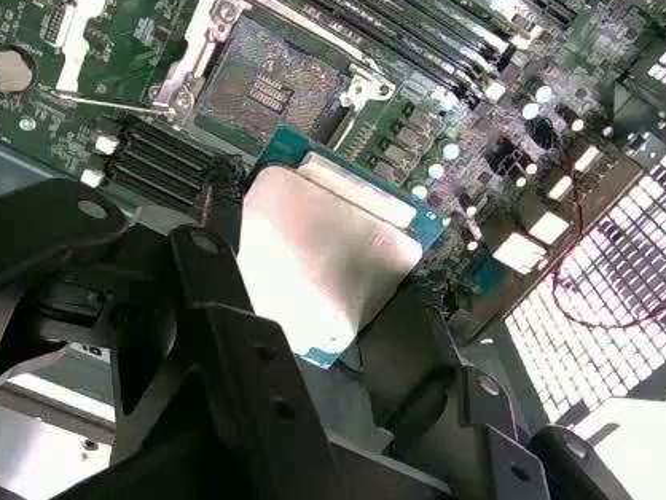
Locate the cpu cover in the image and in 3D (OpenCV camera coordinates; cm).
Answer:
[117,31], at (-10.0, -10.2, 29.0)

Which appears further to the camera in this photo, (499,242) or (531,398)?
(499,242)

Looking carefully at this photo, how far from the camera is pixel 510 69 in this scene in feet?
0.97

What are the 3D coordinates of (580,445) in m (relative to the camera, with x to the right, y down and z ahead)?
(0.044, 0.035, 0.116)

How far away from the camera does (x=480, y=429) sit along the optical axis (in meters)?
0.10

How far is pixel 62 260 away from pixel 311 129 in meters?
0.24

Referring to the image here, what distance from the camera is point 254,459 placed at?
6.6 centimetres

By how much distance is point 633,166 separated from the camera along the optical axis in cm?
31.6

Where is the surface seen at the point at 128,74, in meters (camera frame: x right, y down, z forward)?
(-0.098, -0.085, 0.301)

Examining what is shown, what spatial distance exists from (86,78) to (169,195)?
2.78 inches

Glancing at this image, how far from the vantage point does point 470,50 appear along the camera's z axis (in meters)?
0.30

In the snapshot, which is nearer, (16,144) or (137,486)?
(137,486)

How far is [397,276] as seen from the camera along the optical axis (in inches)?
5.97

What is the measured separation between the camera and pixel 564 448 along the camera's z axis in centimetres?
11.2

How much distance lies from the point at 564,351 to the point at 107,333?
245mm

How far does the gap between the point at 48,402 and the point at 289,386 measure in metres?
0.16

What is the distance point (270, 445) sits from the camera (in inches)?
2.68

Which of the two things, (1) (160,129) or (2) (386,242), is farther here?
(1) (160,129)
